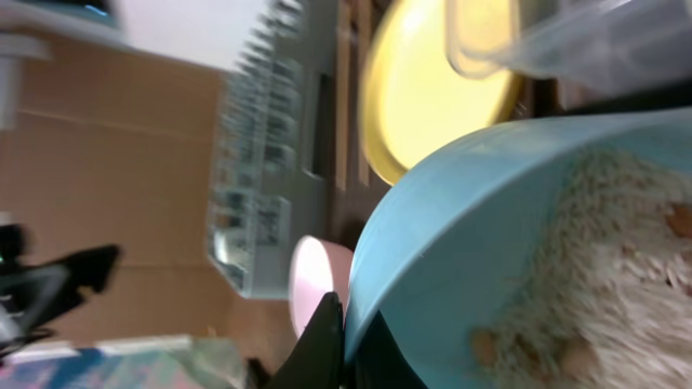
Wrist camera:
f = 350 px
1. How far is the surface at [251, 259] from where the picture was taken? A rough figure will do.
44 cm
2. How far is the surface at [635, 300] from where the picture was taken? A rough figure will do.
12 cm
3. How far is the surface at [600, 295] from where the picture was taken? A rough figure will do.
12 cm
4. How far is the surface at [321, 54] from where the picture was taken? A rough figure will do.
49 cm
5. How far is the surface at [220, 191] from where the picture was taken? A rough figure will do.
88 cm
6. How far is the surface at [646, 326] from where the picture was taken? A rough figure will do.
12 cm
